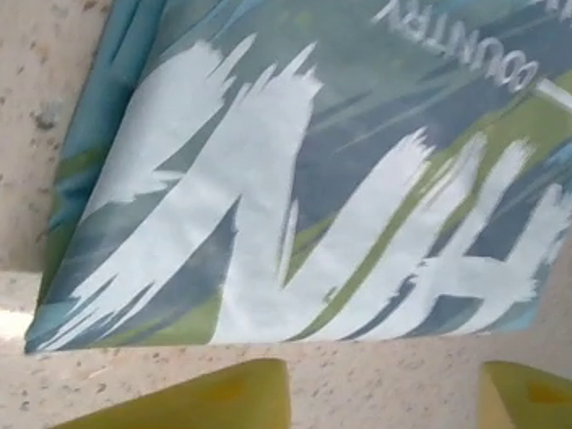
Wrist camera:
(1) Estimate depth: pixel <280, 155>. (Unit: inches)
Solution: 7.4 in
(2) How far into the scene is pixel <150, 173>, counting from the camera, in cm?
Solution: 17.2 cm
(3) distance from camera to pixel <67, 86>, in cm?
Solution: 17.8 cm
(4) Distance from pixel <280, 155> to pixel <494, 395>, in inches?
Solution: 4.6 in
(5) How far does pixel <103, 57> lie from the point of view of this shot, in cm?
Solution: 17.7 cm
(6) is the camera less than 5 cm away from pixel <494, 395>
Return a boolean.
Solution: False
